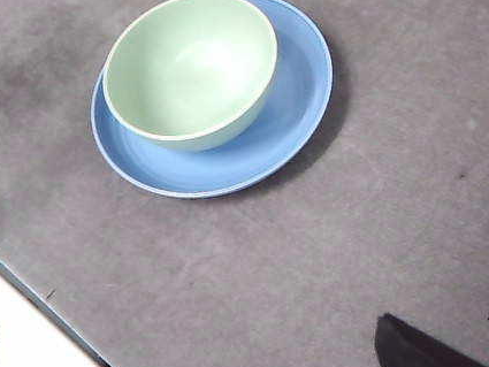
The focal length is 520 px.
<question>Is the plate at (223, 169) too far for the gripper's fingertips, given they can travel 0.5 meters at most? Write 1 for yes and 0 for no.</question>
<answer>0</answer>
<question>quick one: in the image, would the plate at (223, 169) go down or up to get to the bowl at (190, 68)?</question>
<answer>up</answer>
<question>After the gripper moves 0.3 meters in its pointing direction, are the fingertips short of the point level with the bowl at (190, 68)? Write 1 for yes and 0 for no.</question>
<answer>1</answer>
